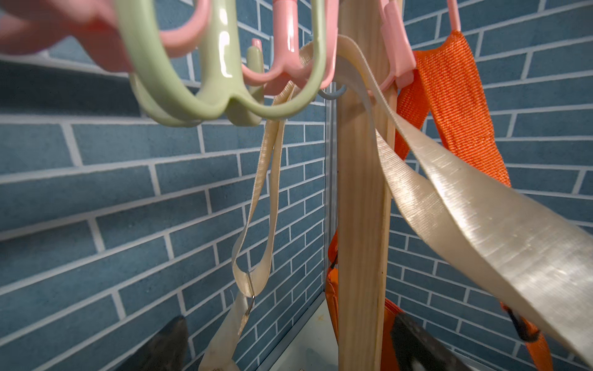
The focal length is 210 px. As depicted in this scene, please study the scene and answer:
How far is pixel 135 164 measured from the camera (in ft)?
0.75

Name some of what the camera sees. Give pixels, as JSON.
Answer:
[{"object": "thin strap", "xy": [257, 206]}, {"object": "wide strap", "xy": [474, 224]}]

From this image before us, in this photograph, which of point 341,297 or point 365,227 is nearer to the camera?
point 365,227

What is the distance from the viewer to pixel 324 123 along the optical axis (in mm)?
522

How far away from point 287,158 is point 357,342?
315mm

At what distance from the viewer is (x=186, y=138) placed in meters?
0.27

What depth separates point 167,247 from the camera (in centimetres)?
26.9

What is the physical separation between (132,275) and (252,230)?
186 mm

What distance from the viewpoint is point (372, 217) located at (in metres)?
0.19

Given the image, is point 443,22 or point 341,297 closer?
point 341,297

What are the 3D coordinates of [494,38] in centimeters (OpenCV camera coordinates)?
(33.9, -24.9, 34.6)

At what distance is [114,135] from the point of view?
0.690ft

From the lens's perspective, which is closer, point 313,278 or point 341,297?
point 341,297

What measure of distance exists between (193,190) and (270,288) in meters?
0.28

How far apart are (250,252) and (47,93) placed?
308 mm

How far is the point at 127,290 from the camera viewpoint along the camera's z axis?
0.783ft

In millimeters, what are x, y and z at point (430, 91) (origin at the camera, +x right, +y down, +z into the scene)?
(90, -64, 132)

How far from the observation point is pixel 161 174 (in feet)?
0.82
